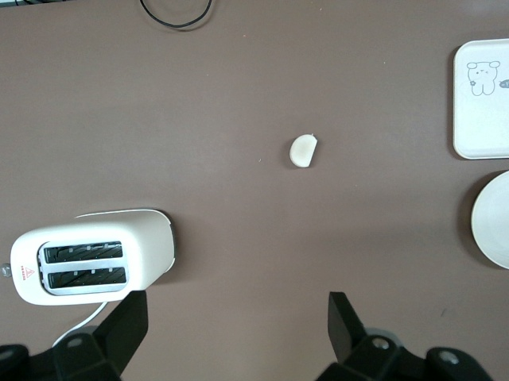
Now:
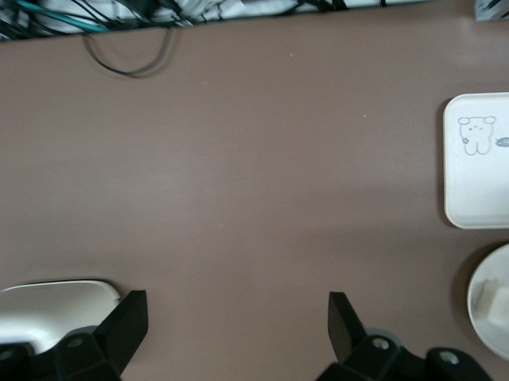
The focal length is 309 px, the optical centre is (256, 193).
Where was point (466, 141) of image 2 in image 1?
[473, 83]
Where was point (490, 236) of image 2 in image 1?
[492, 166]
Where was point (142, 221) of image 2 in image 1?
[190, 158]
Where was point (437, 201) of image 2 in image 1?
[446, 136]
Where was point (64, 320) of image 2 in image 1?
[139, 227]
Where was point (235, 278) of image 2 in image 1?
[272, 205]
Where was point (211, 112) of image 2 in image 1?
[250, 60]
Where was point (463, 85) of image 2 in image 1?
[472, 33]
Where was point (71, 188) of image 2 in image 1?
[128, 130]
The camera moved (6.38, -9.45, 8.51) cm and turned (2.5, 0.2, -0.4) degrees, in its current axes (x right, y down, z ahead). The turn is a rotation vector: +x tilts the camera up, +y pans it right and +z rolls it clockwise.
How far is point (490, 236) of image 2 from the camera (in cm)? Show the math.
Match in image 1: (492, 166)
Lens distortion: small
With the camera's turn undone = (492, 166) rotated by (-2.5, -0.2, 0.4) degrees = (490, 181)
Disparity in y = 181 − 236 = -55 px
Pixels from centre = 181 − 193 = -12 px
Depth = (focal length × move down − pixels from centre × move ahead) ÷ disparity = (309 × (-9.45) − (-12) × 8.51) ÷ (-55) = (-2920.05 − (-102.12)) ÷ (-55) = -2817.93 ÷ (-55) = 51.2 cm
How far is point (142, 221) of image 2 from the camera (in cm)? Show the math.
Match in image 1: (190, 158)
Lens distortion: small
With the camera's turn undone = (190, 158) rotated by (-2.5, -0.2, 0.4) degrees = (189, 171)
Disparity in y = 171 − 221 = -50 px
Pixels from centre = 171 − 193 = -22 px
Depth = (focal length × move down − pixels from centre × move ahead) ÷ disparity = (309 × (-9.45) − (-22) × 8.51) ÷ (-50) = (-2920.05 − (-187.22)) ÷ (-50) = -2732.83 ÷ (-50) = 54.7 cm
